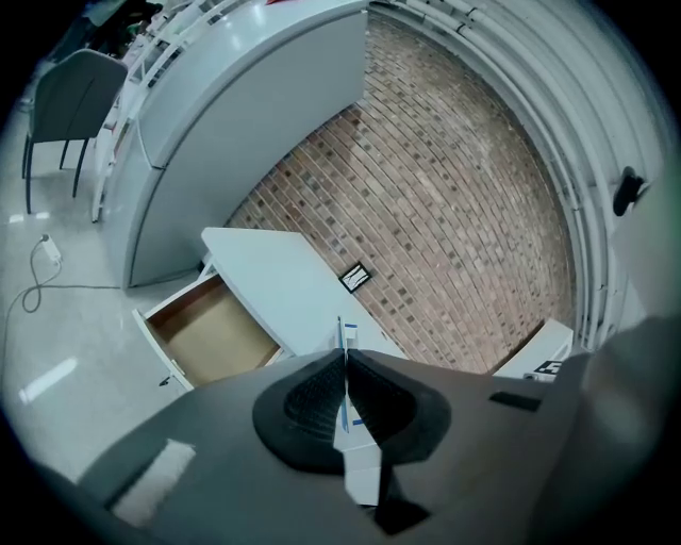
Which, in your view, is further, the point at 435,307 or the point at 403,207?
the point at 435,307

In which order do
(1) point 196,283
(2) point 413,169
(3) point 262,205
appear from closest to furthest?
(1) point 196,283 < (2) point 413,169 < (3) point 262,205

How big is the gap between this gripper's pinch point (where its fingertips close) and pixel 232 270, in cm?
30.6

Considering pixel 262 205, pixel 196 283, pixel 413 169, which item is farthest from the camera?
pixel 262 205

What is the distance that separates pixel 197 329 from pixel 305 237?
65.4 cm

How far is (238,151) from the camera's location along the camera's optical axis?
486 mm

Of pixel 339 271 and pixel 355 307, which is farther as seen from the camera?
pixel 339 271

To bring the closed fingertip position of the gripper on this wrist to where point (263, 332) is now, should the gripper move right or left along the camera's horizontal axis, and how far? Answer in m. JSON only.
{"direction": "left", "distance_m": 0.275}

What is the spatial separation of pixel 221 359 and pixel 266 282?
10.94 inches

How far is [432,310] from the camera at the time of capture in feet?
2.92

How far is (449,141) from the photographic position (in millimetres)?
671

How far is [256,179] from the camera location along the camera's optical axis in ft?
2.37

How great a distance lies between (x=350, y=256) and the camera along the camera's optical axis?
864mm

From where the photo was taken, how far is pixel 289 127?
55.3 centimetres

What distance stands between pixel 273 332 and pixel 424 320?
2.967ft

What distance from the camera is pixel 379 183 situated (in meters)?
0.77

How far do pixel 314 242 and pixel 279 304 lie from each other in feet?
1.84

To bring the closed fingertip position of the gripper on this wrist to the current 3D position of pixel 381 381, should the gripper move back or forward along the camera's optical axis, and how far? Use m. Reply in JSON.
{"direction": "back", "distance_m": 0.038}

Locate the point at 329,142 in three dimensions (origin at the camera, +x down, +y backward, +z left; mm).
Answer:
(-696, -741, 77)

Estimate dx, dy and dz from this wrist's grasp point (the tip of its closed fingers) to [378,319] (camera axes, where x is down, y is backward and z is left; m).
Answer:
(0.249, -0.818, -0.201)

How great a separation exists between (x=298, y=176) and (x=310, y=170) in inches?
2.79

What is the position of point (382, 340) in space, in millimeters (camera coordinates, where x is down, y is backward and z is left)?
(368, -785, -203)

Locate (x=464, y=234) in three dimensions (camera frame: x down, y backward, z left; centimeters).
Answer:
(-19.9, -78.0, -68.9)

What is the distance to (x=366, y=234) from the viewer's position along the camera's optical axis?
83.4 cm

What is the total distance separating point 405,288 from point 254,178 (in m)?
1.01

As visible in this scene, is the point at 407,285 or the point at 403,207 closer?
the point at 403,207

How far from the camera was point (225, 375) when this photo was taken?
0.34m
